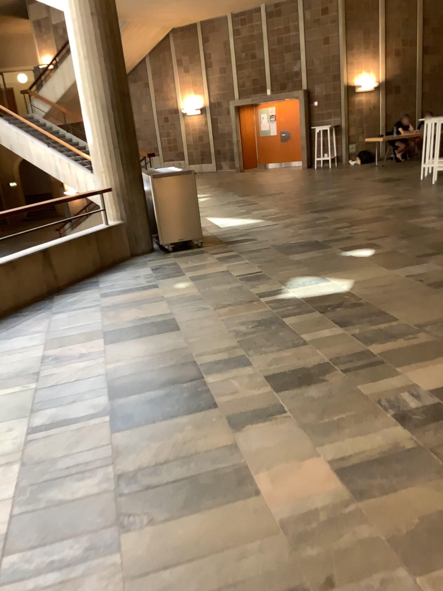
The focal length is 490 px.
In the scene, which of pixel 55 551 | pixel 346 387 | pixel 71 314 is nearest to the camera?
pixel 55 551

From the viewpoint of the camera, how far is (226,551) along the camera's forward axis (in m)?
1.80

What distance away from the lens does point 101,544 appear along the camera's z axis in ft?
6.20

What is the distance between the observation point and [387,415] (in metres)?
2.46

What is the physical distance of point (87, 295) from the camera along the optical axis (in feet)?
16.2

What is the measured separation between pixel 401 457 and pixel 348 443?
241 millimetres

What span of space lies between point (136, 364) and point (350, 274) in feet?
7.71

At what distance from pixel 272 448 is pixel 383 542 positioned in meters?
0.68

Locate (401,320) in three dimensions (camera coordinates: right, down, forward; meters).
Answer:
(1.31, 0.23, 3.54)

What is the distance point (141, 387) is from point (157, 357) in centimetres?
40

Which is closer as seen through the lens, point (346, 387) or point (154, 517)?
point (154, 517)

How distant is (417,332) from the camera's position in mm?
3318

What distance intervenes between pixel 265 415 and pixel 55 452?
109 centimetres

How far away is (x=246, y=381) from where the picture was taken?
2.98m

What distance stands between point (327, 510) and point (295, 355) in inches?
53.7

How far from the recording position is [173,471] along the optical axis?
2254mm

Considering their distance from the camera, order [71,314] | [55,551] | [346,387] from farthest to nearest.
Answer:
[71,314]
[346,387]
[55,551]

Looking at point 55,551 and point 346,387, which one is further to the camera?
point 346,387

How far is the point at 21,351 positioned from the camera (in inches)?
149

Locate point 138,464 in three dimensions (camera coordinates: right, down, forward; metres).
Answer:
(-0.39, 0.83, 2.32)

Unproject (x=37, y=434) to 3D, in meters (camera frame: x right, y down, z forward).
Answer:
(-1.00, 0.79, 2.65)

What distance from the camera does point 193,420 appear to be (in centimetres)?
264
